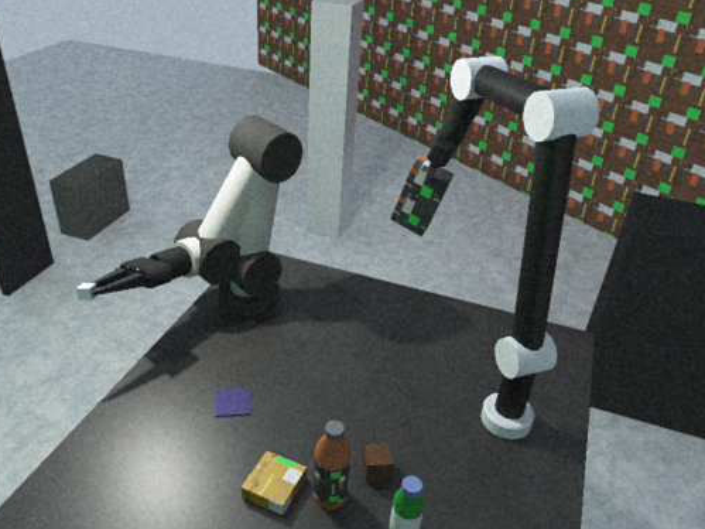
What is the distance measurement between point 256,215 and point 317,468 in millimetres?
585

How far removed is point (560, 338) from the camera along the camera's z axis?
1485 millimetres

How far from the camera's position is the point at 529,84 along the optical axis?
104.9cm

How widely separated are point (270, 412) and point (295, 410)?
50mm

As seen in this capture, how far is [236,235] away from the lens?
1.408 meters

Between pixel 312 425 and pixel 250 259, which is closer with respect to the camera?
pixel 312 425

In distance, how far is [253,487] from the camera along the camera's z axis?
105.6 centimetres

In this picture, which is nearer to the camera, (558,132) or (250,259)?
(558,132)

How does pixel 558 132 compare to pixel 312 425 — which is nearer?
pixel 558 132

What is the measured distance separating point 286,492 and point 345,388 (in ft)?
0.980

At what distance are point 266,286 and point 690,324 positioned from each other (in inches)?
62.77

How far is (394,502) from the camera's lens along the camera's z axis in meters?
0.972

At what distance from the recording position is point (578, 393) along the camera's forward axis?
133.8 centimetres

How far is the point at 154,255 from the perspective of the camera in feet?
4.351

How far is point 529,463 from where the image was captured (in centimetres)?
117.7

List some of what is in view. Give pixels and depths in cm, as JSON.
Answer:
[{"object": "box", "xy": [420, 197], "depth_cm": 141.3}, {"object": "bottle", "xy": [331, 467], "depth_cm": 100.3}, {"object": "tile", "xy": [232, 402], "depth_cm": 124.4}]

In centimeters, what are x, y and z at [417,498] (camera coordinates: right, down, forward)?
(9.7, 35.1, 95.7)

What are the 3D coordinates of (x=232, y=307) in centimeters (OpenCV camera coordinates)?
(-27.9, 10.0, 146.8)
